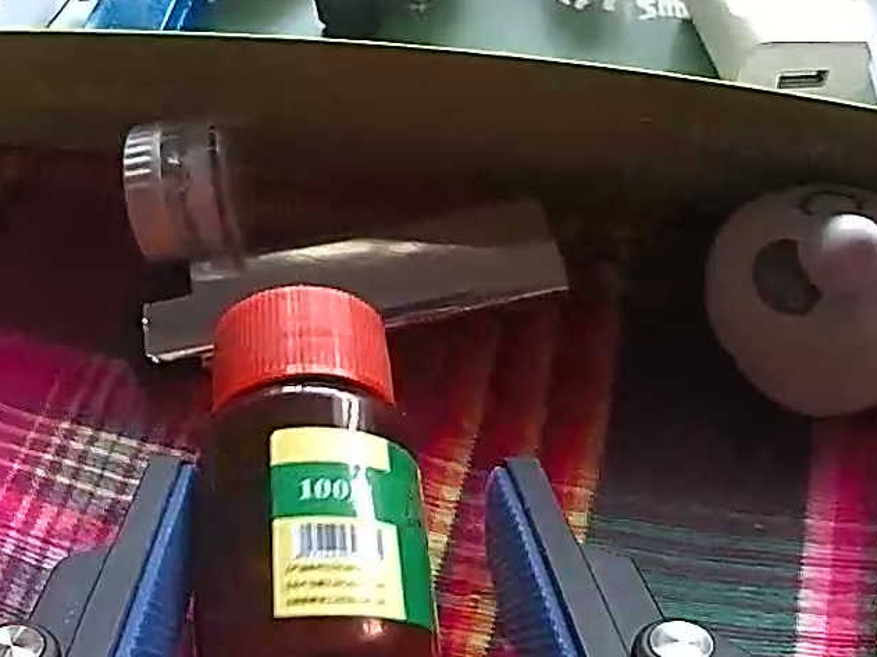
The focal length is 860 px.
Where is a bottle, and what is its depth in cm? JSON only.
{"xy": [313, 566], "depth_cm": 9.7}
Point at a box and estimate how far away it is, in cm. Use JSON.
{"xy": [514, 84], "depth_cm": 14.1}
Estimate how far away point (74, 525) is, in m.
0.14
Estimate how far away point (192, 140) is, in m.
0.15
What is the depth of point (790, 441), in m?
0.13
